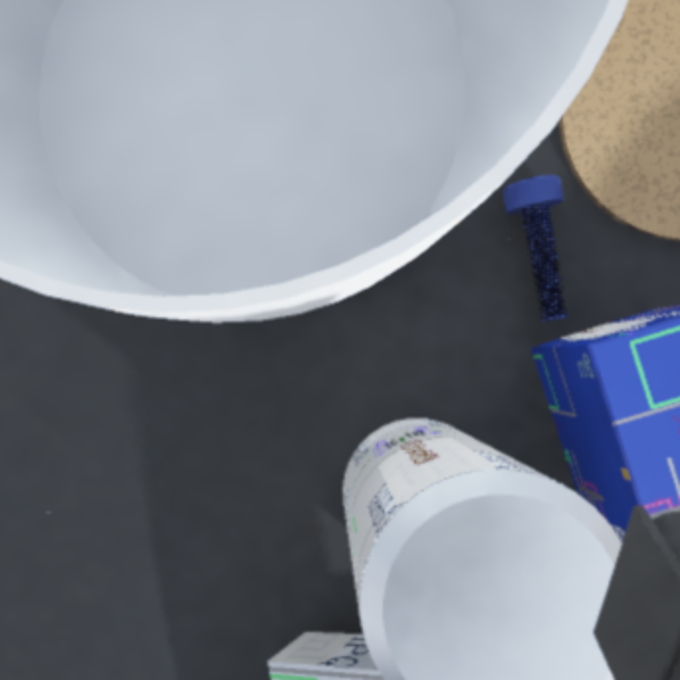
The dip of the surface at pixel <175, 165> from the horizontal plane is 0 deg.
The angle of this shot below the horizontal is 88 deg.
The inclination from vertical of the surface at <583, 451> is 0 deg.
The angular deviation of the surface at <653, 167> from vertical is 90 deg.
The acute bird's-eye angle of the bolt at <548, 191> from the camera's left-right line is 80 deg.
